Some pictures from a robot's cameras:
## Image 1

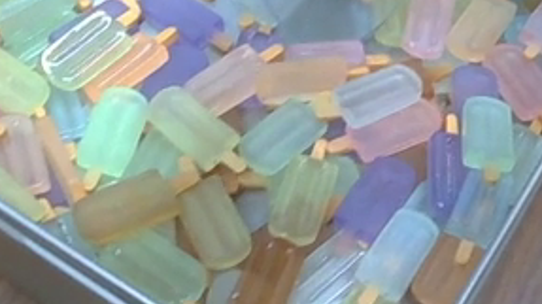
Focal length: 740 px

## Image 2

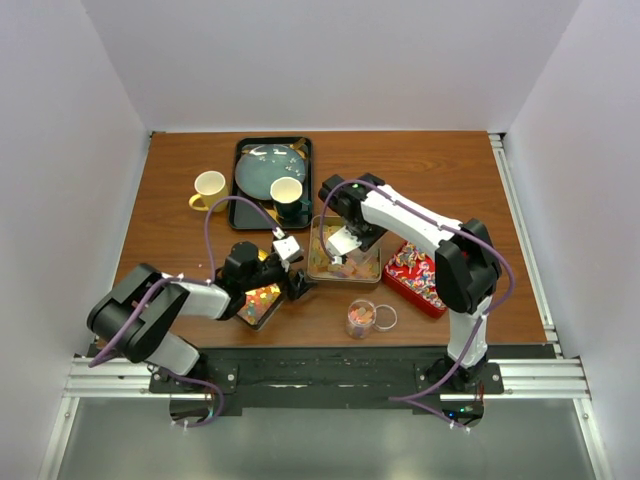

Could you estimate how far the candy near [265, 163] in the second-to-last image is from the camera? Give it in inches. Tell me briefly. Depth: 8.5 in.
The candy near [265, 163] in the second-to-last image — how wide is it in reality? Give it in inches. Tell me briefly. Just about 0.6 in.
